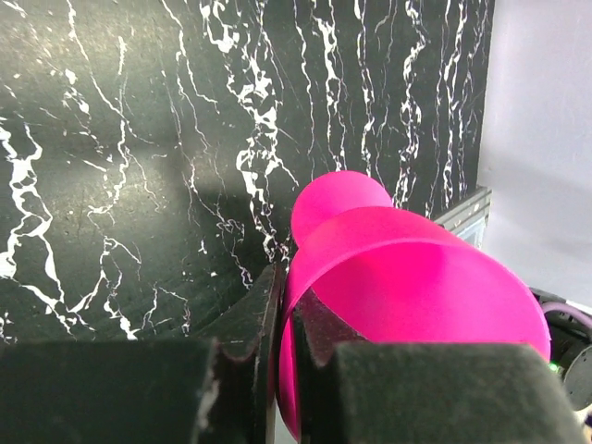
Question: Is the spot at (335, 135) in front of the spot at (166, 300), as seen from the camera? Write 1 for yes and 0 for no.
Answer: 0

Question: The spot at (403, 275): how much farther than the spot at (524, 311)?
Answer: 4.6 centimeters

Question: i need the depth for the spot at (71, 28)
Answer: 25.3 centimeters

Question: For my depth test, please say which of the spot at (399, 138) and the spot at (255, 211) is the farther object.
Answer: the spot at (399, 138)

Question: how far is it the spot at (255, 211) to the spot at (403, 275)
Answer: 25.9 centimeters

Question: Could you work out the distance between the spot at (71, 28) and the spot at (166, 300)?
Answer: 24.1 centimeters

